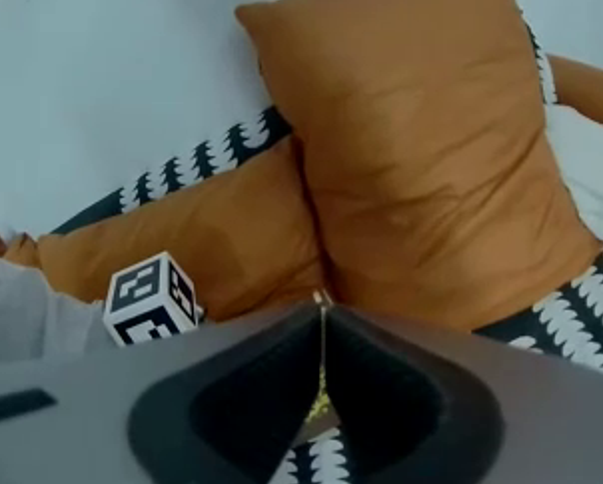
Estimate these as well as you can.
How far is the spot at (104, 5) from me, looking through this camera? 13.0 inches.
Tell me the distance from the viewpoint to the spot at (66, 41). 14.2 inches.
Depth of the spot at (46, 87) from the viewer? 16.1 inches.
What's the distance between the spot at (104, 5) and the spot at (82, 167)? 12.4 inches.
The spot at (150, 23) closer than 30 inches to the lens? Yes.
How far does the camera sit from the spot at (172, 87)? 17.2 inches.
